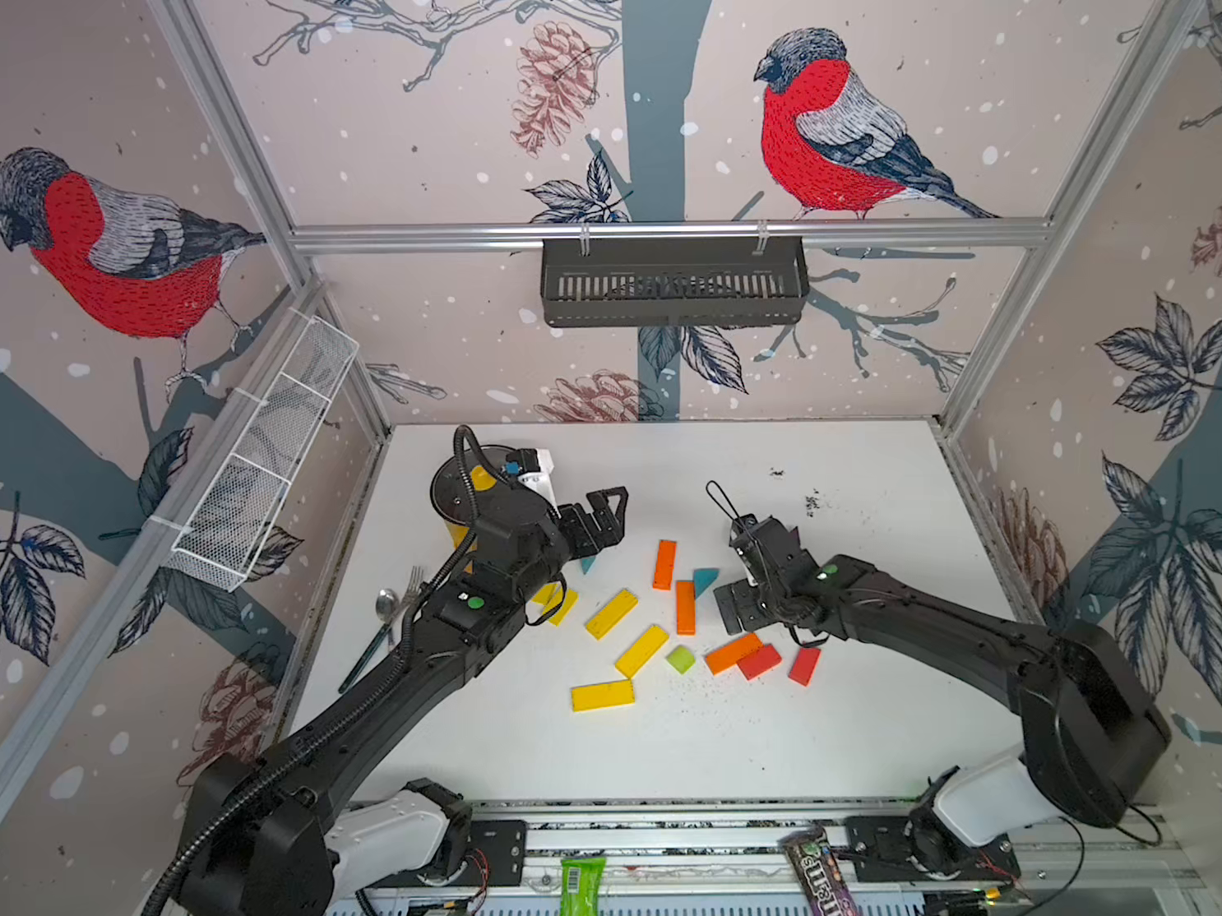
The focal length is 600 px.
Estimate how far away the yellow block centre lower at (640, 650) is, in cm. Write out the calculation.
Real size ≈ 9.6 cm
Edges: (618, 672), (663, 627)
Apparent size = √((663 - 618)² + (672 - 627)²) = 64 px
Depth = focal length · real size / apparent size = 600 · 9.6 / 64 = 90.0 cm
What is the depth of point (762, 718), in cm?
85.3
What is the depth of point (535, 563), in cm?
61.9
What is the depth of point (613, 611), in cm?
96.5
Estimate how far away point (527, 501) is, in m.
0.611
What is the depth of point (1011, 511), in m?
1.070
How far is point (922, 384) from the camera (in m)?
1.211
